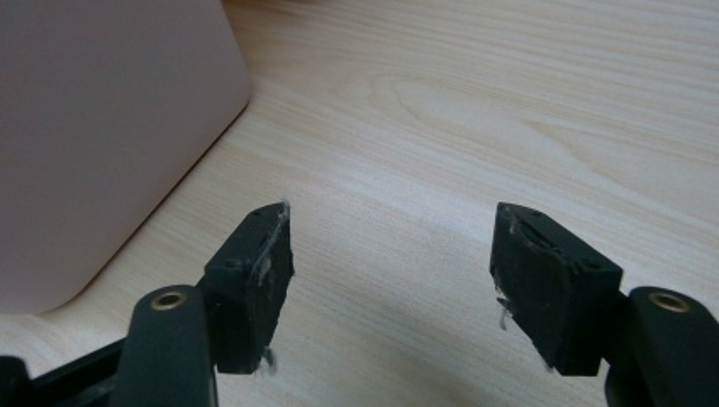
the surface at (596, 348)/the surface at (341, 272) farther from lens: The surface at (341, 272)
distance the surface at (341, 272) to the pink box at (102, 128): 101mm
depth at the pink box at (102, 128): 129mm
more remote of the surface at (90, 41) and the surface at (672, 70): The surface at (672, 70)
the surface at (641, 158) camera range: 162mm
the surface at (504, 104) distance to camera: 184mm
